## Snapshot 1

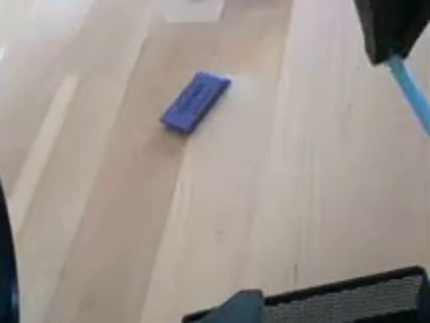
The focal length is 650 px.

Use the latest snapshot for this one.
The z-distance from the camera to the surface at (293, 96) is 39.6 cm.
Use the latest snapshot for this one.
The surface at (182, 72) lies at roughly 42.3 cm from the camera.
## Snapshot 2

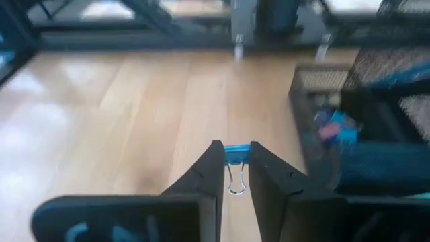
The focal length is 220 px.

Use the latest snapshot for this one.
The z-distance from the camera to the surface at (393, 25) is 28.5 cm.
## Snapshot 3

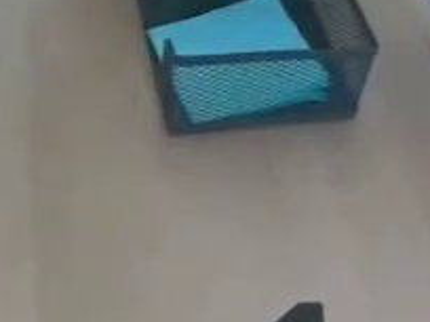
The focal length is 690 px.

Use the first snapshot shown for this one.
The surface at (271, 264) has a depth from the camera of 32.8 cm.
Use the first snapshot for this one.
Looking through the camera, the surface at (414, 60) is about 39.9 cm away.
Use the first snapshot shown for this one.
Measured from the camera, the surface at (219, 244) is 34.1 cm away.
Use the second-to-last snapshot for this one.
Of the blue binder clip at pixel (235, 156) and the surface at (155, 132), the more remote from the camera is the surface at (155, 132).
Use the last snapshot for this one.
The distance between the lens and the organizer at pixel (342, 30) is 36.8 cm.
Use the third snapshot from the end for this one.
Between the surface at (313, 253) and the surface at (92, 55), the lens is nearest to the surface at (313, 253).
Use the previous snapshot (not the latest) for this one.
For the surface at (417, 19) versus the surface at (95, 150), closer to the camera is the surface at (95, 150).
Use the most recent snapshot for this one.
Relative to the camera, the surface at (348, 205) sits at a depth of 33.3 cm.
